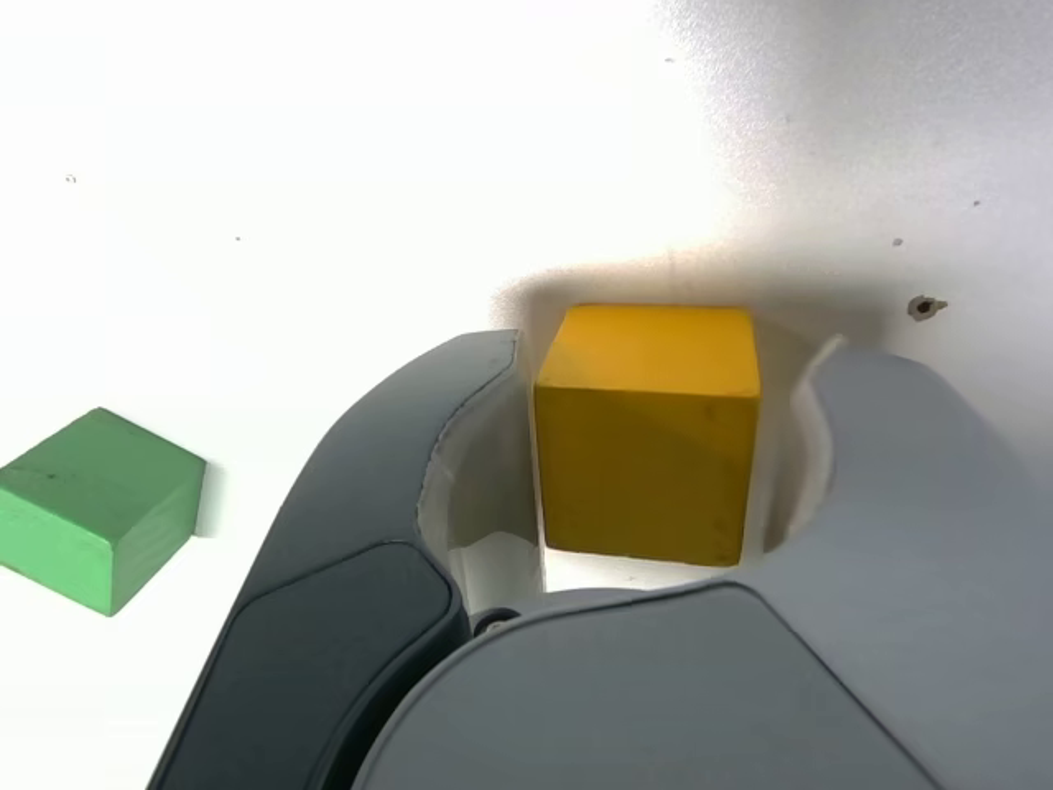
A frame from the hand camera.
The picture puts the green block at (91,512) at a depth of 7 in.
